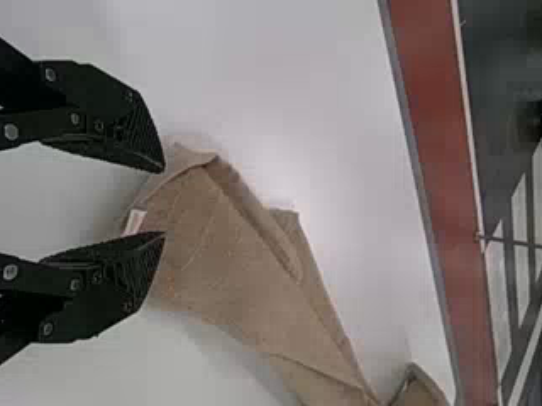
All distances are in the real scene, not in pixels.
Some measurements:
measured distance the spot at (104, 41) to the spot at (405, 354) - 640 mm
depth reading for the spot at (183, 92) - 304 mm
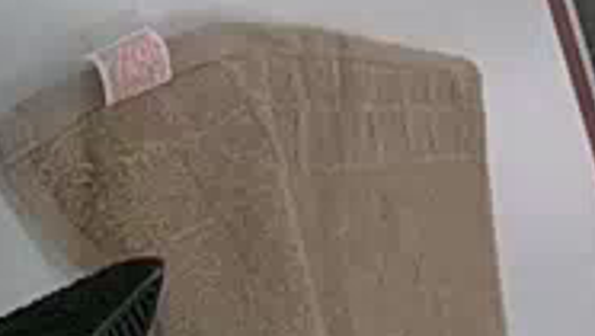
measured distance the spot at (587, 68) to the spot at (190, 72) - 2969 mm
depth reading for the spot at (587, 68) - 2921 mm
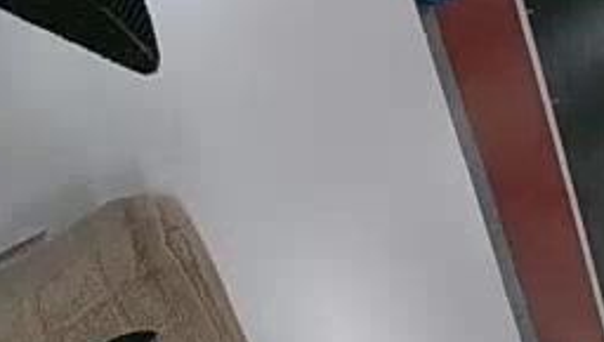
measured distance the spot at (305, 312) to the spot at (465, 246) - 199 mm
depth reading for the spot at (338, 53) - 381 mm
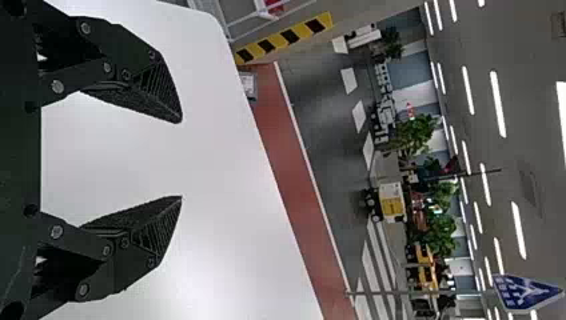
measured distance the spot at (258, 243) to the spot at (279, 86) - 2631 mm
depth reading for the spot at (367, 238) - 5169 mm
